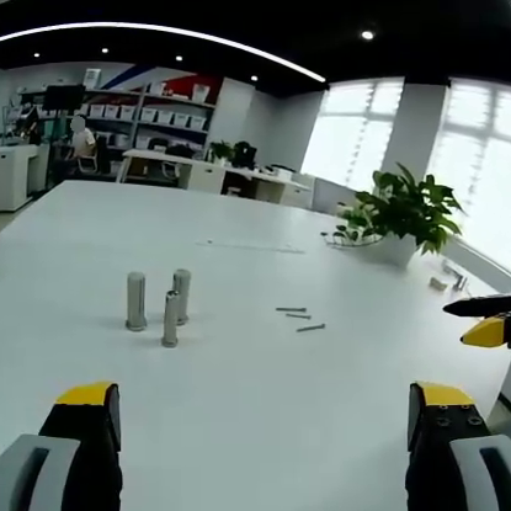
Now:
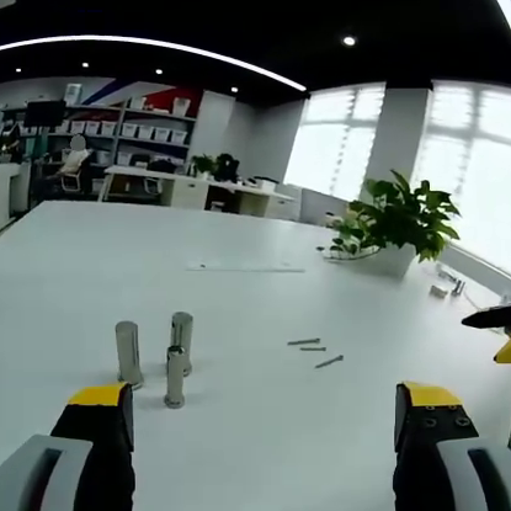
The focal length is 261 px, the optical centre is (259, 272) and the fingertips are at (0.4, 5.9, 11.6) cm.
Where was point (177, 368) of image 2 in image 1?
[173, 312]
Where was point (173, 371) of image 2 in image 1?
[170, 312]
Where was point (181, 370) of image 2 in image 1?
[176, 316]
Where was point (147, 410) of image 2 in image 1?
[146, 348]
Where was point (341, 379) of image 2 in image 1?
[322, 345]
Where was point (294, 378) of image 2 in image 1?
[281, 339]
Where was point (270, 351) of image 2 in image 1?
[262, 315]
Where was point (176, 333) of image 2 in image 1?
[176, 286]
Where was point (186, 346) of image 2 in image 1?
[184, 297]
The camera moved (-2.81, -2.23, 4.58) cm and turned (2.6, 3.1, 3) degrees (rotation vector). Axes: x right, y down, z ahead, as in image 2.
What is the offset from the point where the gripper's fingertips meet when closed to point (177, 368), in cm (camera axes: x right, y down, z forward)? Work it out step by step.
Same point in image 1: (173, 312)
Lens distortion: too large to triangulate
Estimated depth ≈ 18.5 cm
Right of the camera ≈ -6.3 cm
Down from the camera ≈ 7.4 cm
From the fingertips = (right, down, depth) − fingertips = (-6.3, 7.4, 18.5) − (0.4, 5.9, 11.6) = (-6.7, 1.5, 6.9) cm
Between the fingers? no
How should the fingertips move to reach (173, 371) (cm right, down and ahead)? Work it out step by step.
Same point in image 1: (170, 312)
Lens distortion: too large to triangulate
Estimated depth ≈ 18.5 cm
Right of the camera ≈ -6.7 cm
Down from the camera ≈ 7.7 cm
From the fingertips = (right, down, depth) − fingertips = (-6.7, 7.7, 18.5) − (0.4, 5.9, 11.6) = (-7.1, 1.8, 6.9) cm
Between the fingers? no
